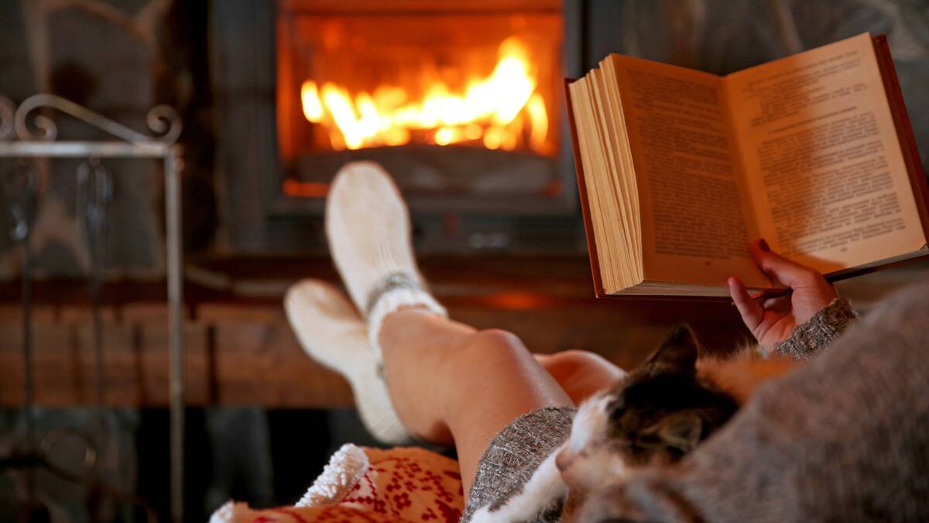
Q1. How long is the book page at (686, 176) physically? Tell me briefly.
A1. A ruler laid along the book page at (686, 176) would read about 16.6 cm.

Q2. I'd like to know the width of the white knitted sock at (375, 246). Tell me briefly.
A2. For the white knitted sock at (375, 246), the width is 9.4 cm.

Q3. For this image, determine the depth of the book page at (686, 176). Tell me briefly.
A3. In camera coordinates, the book page at (686, 176) has a depth of 88.7 cm.

